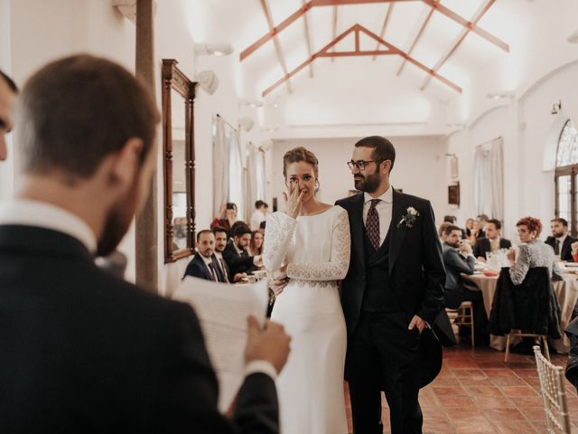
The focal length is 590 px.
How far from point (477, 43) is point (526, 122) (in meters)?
2.40

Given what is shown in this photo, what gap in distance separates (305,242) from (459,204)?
585 inches

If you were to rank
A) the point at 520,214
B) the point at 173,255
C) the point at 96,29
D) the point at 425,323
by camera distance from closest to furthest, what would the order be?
the point at 425,323, the point at 96,29, the point at 173,255, the point at 520,214

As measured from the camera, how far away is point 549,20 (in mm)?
9367

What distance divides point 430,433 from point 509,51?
9.40 m

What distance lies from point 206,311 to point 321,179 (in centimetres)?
1862

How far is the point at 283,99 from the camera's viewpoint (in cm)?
1831

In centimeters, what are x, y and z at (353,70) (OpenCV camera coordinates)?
(200, -454, 1822)

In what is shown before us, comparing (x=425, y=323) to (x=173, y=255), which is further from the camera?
(x=173, y=255)

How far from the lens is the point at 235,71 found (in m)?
11.0

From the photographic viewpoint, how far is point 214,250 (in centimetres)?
615

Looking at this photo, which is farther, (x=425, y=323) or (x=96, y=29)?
(x=96, y=29)

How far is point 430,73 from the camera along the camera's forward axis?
1548cm

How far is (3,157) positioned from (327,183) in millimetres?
18121

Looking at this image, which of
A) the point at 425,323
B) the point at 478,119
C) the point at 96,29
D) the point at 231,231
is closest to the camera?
the point at 425,323

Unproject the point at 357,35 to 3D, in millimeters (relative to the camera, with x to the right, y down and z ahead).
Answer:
(1659, -4405, 14344)

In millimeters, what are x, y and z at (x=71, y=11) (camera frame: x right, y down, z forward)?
(-1299, -1229, 3525)

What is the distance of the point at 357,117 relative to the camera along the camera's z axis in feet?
60.5

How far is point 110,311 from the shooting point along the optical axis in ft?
2.47

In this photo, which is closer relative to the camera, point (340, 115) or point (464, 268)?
point (464, 268)

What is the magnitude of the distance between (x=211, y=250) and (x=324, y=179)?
559 inches

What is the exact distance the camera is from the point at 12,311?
0.75 m

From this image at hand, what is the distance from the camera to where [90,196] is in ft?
2.65
